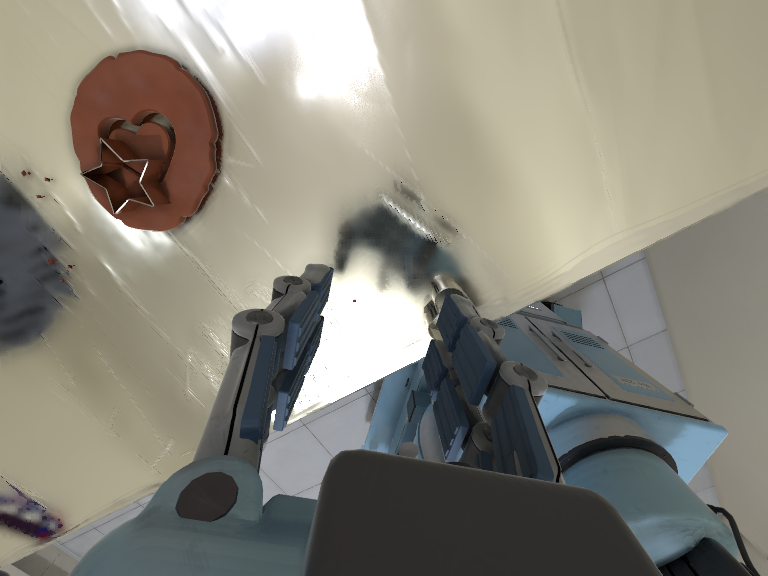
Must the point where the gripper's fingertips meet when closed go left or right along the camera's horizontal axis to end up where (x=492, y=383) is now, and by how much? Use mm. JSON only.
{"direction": "right", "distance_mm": 42}

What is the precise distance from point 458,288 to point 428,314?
0.105ft

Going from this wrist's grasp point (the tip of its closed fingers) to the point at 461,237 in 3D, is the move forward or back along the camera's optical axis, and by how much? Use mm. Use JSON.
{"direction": "forward", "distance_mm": 66}

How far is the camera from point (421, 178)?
7.87 inches

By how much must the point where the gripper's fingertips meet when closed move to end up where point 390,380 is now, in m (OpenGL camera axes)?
(0.023, -0.274, -0.836)

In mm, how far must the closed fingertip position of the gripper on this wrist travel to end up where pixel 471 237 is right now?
109

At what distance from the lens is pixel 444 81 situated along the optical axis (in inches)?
7.12

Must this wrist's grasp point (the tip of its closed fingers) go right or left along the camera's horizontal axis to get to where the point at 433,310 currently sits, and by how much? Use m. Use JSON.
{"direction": "right", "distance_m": 0.039}

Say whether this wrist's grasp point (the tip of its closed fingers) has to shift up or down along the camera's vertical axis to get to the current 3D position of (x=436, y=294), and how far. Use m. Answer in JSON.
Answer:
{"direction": "up", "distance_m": 0.020}

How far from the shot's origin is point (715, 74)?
0.18 meters

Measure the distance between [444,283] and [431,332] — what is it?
3.9cm

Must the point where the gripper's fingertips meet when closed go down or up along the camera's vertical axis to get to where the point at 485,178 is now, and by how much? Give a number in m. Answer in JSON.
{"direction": "up", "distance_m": 0.096}

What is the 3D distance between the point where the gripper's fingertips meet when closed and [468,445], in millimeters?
59

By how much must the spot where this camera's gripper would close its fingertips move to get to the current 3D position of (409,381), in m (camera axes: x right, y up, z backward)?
(0.084, -0.278, -0.837)

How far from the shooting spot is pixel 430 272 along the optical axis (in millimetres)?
222

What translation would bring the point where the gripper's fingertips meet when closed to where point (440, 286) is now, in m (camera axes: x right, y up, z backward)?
(0.042, 0.025, -0.069)

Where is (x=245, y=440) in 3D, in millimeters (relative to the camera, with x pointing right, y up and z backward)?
(-27, -30, -60)

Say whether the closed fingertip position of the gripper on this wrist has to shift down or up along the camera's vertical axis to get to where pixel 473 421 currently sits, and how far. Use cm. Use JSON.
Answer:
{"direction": "down", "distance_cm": 2.8}

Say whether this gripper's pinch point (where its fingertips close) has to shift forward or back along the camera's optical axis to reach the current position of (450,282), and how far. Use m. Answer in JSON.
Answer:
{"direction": "forward", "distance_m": 0.072}
